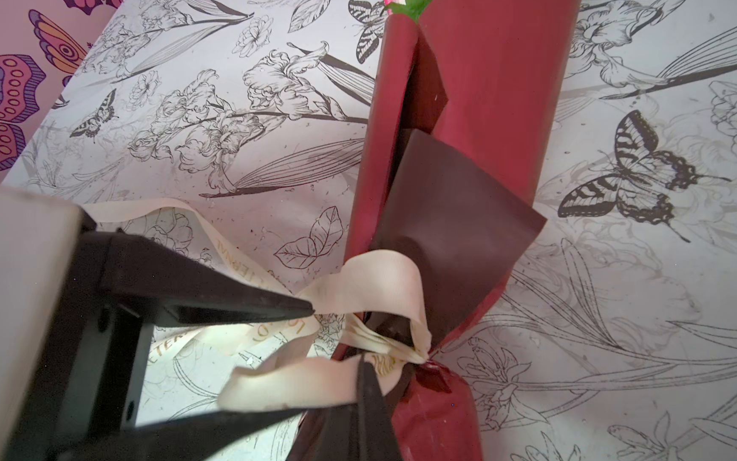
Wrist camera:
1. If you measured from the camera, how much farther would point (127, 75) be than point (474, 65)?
25.5 cm
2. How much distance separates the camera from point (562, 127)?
21.8 cm
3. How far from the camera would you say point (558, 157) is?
21.3 cm
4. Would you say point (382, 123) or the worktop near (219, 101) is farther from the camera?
the worktop near (219, 101)
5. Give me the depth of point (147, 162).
32.9 cm
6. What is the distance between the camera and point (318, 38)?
31.8 cm
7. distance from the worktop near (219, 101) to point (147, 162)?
11.1 cm
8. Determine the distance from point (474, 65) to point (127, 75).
50.5 cm
